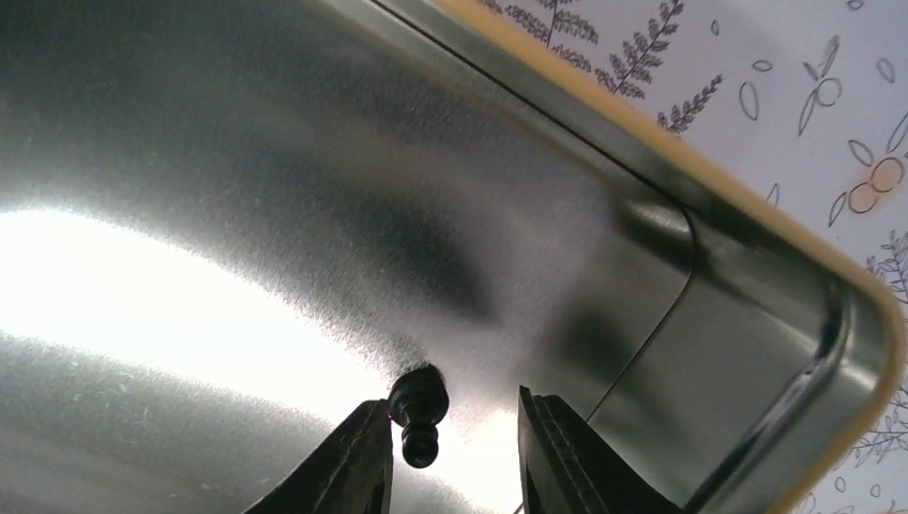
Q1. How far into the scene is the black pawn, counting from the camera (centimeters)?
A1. about 11.5 cm

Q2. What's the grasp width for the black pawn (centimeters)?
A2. about 1.3 cm

